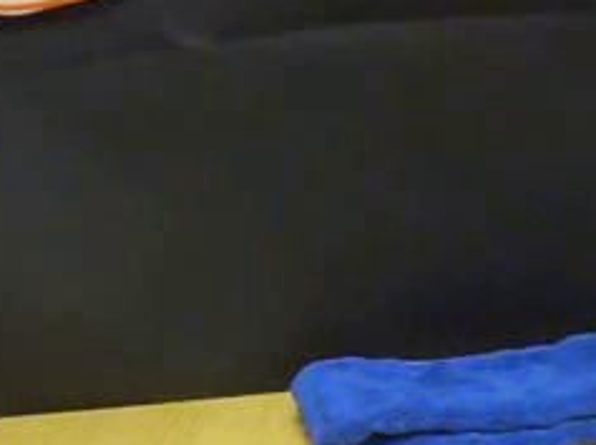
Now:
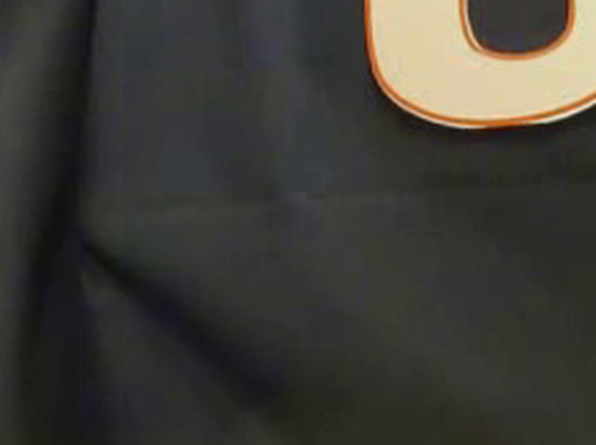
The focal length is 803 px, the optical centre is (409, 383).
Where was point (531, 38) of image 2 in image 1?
out of view
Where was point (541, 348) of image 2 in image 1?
[107, 249]
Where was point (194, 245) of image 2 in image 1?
out of view
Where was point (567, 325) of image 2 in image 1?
[130, 220]
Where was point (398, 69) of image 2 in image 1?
out of view
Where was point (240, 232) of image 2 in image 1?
out of view
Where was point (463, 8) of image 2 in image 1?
out of view
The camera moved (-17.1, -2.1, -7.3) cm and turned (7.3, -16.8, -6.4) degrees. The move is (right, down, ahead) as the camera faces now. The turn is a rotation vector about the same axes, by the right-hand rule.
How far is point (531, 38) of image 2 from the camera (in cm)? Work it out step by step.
Match in image 1: out of view, so can't triangulate
Depth ≈ 70.9 cm
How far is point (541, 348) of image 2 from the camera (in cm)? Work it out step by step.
Match in image 1: (107, 249)
Lens distortion: too large to triangulate
Depth ≈ 75.0 cm
